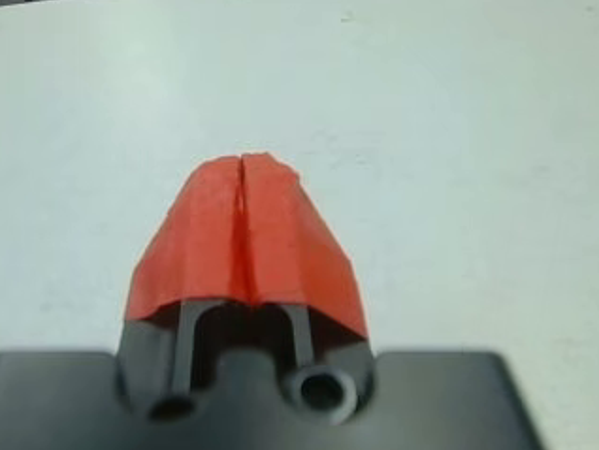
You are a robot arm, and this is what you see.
the surface at (x=292, y=147) camera distance	28.6 centimeters
the surface at (x=10, y=168) camera distance	29.9 centimeters
the surface at (x=466, y=10) camera distance	42.6 centimeters
the surface at (x=404, y=42) camera distance	38.9 centimeters
the surface at (x=541, y=379) camera distance	16.6 centimeters
the surface at (x=328, y=155) camera distance	27.7 centimeters
